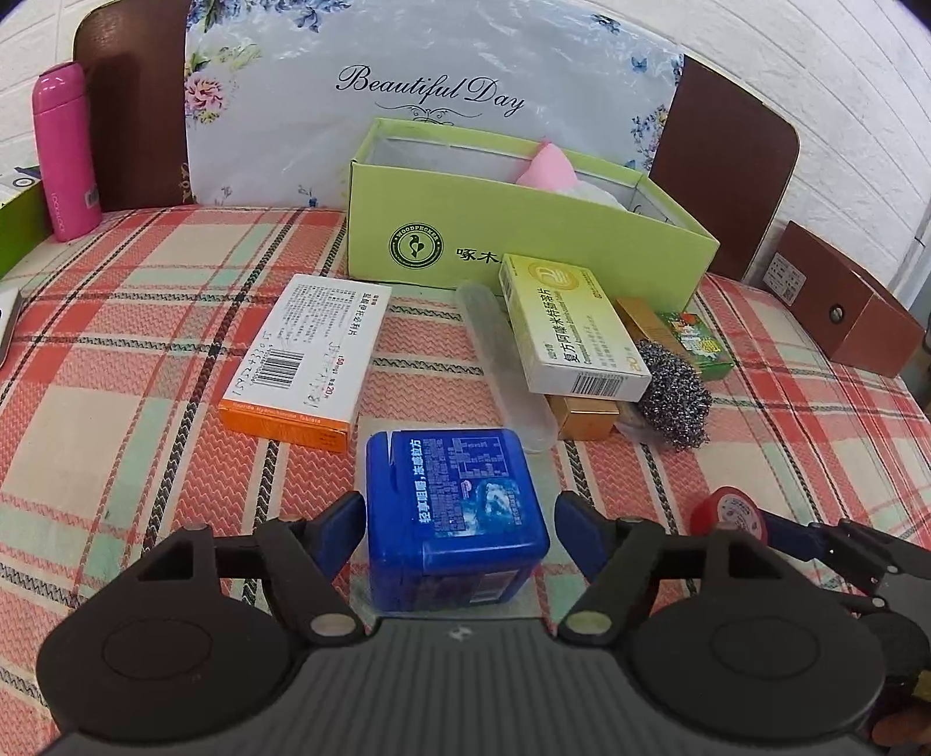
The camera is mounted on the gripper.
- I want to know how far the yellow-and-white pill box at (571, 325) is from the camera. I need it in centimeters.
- Its depth is about 23.6cm.
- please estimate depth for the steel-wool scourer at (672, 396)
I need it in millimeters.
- 227mm from the camera.
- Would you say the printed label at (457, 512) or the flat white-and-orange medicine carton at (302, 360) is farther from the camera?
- I think the flat white-and-orange medicine carton.
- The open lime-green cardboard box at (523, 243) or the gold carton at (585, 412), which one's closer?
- That would be the gold carton.
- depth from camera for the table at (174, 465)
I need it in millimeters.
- Roughly 175mm from the viewpoint.
